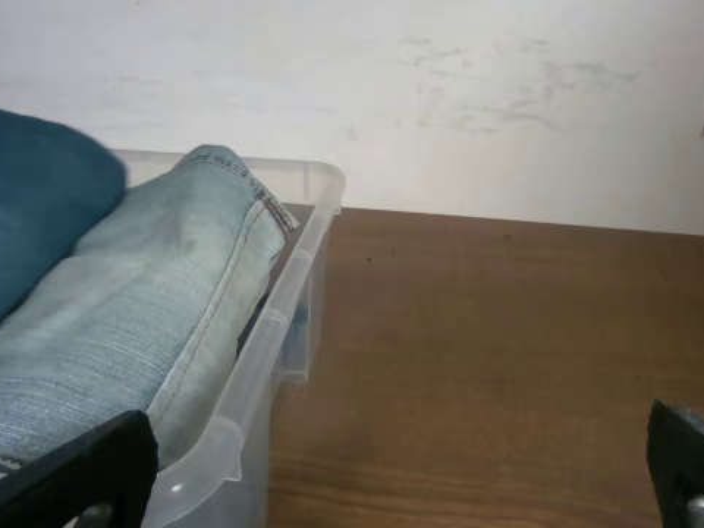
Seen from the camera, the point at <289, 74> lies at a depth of 562 mm.
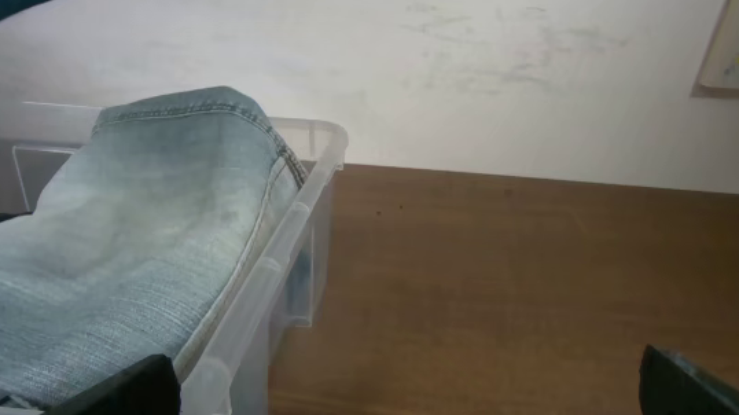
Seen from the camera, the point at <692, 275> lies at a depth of 419 mm.
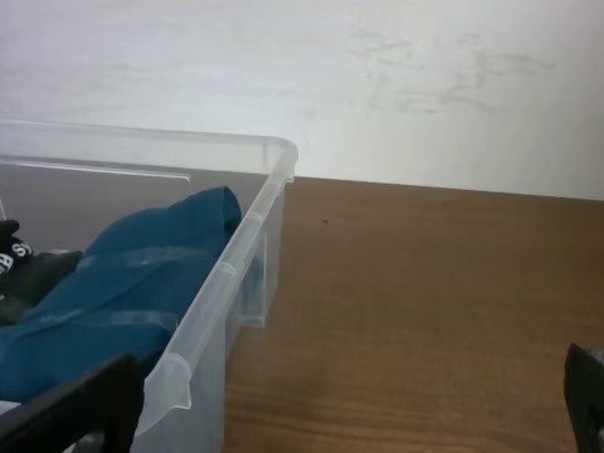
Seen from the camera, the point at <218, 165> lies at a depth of 369 mm.
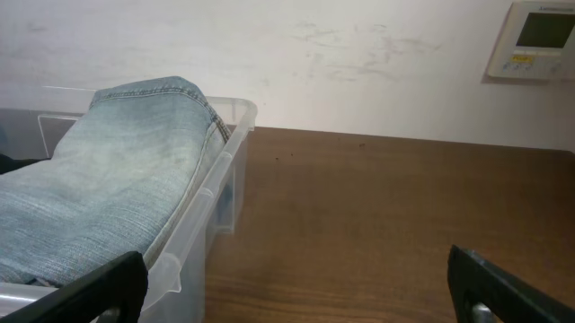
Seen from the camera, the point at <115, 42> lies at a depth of 570 mm.
